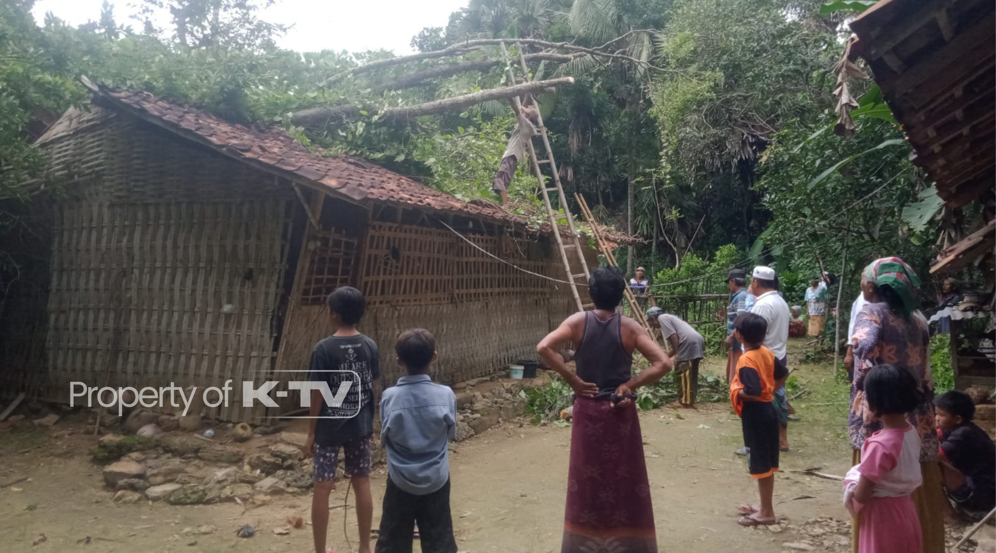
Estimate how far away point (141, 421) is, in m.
6.223
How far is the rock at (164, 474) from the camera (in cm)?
523.8
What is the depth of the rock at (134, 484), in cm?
509.8
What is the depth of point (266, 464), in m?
5.379
